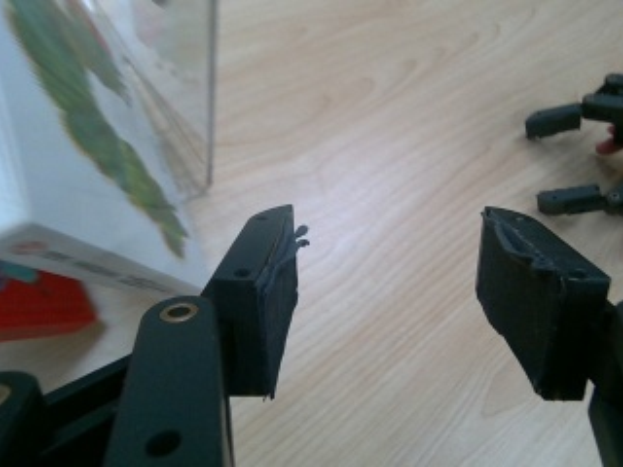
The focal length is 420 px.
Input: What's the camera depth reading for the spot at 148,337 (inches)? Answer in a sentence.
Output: The spot at 148,337 sits about 2.7 in away.
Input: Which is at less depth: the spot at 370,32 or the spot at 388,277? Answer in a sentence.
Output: The spot at 388,277 is in front.
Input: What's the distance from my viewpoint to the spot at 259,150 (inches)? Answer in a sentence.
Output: That's 10.8 in.
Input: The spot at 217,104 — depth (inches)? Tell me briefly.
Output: 11.1 in from the camera.
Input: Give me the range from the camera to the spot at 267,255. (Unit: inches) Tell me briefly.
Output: Roughly 3.3 in from the viewpoint.
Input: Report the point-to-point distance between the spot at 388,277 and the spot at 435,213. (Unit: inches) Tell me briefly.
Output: Straight line: 2.4 in.
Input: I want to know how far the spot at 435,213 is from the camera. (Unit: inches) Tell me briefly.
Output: 11.1 in or so.
